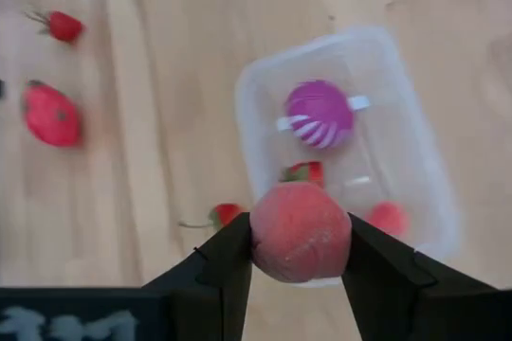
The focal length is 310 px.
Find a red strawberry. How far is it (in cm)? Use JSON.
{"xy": [50, 113], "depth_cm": 30.8}
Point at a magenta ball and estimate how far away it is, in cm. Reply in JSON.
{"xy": [318, 110], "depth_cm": 22.5}
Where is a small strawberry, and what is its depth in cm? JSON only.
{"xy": [64, 26], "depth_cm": 35.0}
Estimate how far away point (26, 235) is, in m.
0.34
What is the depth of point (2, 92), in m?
0.38
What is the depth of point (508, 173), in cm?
22.9
